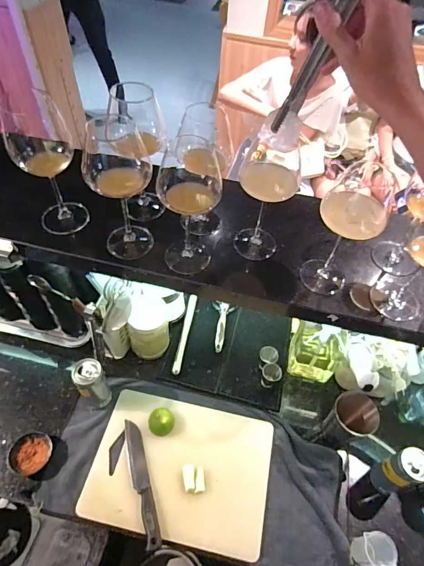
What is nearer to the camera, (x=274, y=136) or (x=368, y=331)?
(x=274, y=136)

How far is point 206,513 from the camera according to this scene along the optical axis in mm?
657

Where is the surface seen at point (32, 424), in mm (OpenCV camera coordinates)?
(-369, 293, 749)

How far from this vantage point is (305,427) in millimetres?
991

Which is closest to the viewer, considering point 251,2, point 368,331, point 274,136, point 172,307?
point 274,136

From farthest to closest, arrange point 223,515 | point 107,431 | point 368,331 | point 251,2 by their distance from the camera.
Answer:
point 251,2
point 107,431
point 223,515
point 368,331

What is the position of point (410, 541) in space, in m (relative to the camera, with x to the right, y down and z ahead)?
(0.362, 0.470, 0.649)

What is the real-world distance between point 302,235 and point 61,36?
2018 millimetres

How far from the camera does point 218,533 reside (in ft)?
2.097

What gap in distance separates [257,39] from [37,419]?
1.832 m

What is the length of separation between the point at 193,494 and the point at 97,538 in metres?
0.407

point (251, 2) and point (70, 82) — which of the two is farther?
point (70, 82)

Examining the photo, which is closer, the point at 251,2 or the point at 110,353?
the point at 110,353

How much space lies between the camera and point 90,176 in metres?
0.516

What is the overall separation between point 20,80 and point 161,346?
6.226ft

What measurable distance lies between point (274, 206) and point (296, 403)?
0.637 m

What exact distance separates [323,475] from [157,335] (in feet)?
1.426

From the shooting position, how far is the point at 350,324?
589 millimetres

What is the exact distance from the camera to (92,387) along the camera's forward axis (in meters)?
0.679

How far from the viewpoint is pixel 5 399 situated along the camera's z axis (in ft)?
2.548

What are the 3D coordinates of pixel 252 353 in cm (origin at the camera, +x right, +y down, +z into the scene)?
(9.8, 16.9, 86.3)

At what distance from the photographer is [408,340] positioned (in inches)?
22.75

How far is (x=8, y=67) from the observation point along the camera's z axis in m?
1.899
